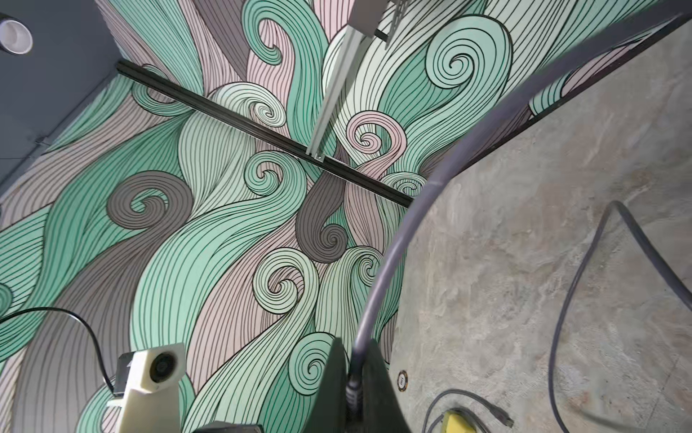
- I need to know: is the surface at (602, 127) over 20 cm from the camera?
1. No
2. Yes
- 2
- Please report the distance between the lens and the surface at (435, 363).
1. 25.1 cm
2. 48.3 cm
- 2
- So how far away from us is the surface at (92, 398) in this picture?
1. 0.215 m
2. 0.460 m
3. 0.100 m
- 2
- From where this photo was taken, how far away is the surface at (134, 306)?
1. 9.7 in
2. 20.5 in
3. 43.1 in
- 2
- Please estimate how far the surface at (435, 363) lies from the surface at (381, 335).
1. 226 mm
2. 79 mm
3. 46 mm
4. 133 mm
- 1
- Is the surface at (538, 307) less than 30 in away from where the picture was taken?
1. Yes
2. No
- 1
